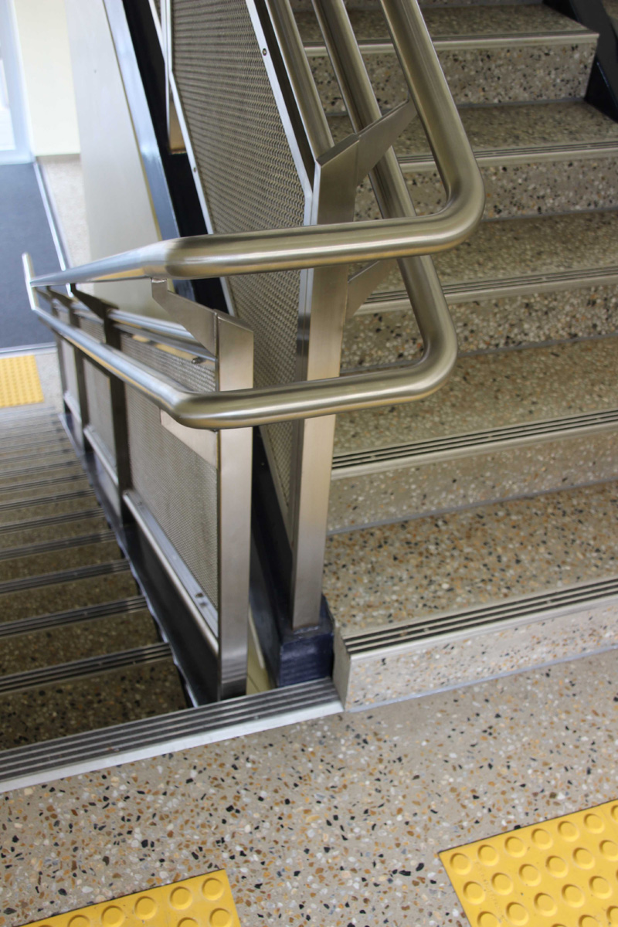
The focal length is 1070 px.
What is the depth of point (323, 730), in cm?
232.5
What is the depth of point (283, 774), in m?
2.241
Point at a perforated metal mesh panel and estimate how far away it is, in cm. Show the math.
Location: (175, 468)
Edges: (145, 344), (216, 606)
Size in pixels = √((216 - 145)² + (606 - 344)²) = 271 px
Physical size ≈ 66.8 cm
Depth = focal length × physical size / size in pixels = 1070 × 66.8 / 271 = 263.7 cm
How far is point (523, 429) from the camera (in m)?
2.651
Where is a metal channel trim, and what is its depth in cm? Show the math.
Location: (472, 42)
Edges: (305, 50), (597, 36)
Size in pixels = √((597 - 305)² + (50 - 36)²) = 292 px
Physical size ≈ 85.5 cm
Depth = focal length × physical size / size in pixels = 1070 × 85.5 / 292 = 313.3 cm
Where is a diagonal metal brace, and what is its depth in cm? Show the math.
Location: (366, 283)
Edges: (345, 320), (386, 259)
Size in pixels = √((386 - 345)² + (320 - 259)²) = 73 px
Physical size ≈ 14.0 cm
Depth = focal length × physical size / size in pixels = 1070 × 14.0 / 73 = 205.2 cm
